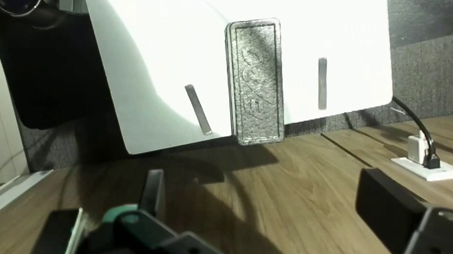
Give the true size of the white board eraser at x=257, y=85 along its longest axis. Report lengths in centimetres. Answer: At full length, the white board eraser at x=257, y=85 measures close to 12.4 cm.
gripper aperture needed for the white board eraser at x=257, y=85 (centimetres)? Answer: Width-wise, the white board eraser at x=257, y=85 comes in at 5.4 cm.
Distance from the plugged-in wall socket at x=430, y=168 to the white table at x=160, y=33 (centimetres)? Answer: The segment joining the white table at x=160, y=33 and the plugged-in wall socket at x=430, y=168 has a length of 65.7 cm.
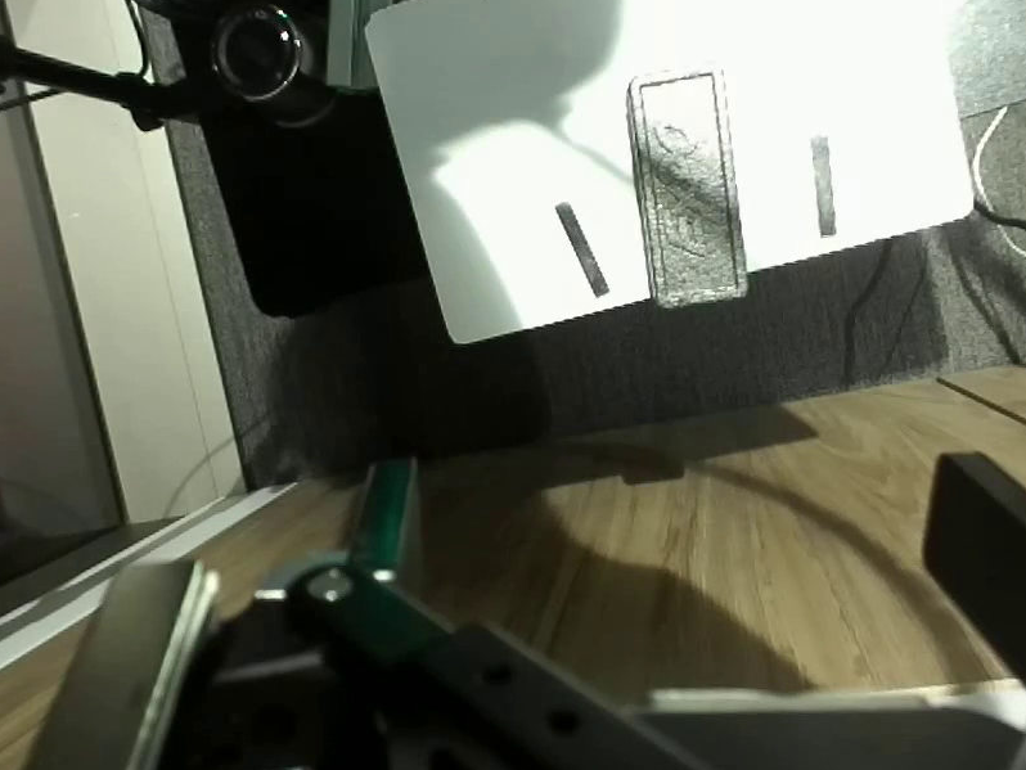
Give the true size of the eraser at x=688, y=189 along its longest axis. Report lengths in centimetres. Answer: At full length, the eraser at x=688, y=189 measures close to 12.2 cm.
gripper aperture needed for the eraser at x=688, y=189 (centimetres)? Answer: Width-wise, the eraser at x=688, y=189 comes in at 5.1 cm.
Distance from the eraser at x=688, y=189 to the white table at x=511, y=84 (centimetres)? Answer: The segment joining the white table at x=511, y=84 and the eraser at x=688, y=189 has a length of 12.5 cm.
